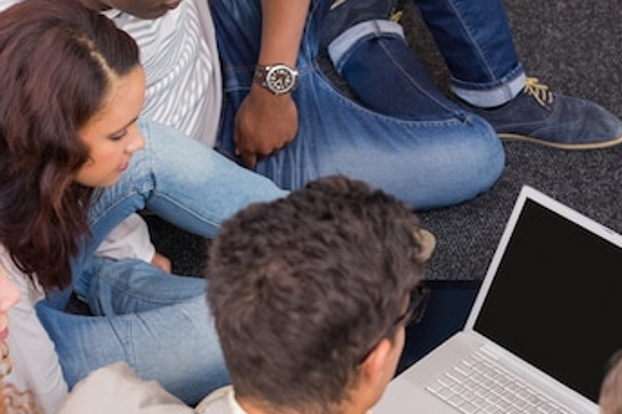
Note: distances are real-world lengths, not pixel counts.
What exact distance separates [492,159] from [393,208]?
94 cm

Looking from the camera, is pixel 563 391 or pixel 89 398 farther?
pixel 563 391

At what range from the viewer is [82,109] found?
169cm

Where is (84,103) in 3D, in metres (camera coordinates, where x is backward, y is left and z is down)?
(-1.68, 0.28, -0.13)

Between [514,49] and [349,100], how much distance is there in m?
0.30

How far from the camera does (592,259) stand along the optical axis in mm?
1639

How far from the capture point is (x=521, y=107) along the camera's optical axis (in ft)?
7.77

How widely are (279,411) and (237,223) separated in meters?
0.19

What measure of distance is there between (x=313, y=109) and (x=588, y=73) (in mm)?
577

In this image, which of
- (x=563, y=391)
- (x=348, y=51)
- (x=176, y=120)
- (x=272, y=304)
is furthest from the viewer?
(x=348, y=51)

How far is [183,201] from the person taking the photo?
197 centimetres

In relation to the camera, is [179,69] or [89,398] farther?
[179,69]

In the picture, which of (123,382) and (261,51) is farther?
(261,51)

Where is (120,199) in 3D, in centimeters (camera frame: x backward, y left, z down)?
(-194, 27, -1)

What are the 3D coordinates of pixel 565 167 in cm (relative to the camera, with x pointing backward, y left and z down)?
(-234, -44, -7)

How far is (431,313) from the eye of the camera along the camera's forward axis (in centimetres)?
187

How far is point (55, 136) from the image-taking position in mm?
1671

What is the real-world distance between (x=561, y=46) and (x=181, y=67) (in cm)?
82

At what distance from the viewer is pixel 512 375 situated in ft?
5.56

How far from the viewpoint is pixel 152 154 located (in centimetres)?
192

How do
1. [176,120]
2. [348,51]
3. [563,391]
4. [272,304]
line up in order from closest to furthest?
[272,304]
[563,391]
[176,120]
[348,51]

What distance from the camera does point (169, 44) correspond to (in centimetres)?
200

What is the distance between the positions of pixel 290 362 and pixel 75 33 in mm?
633
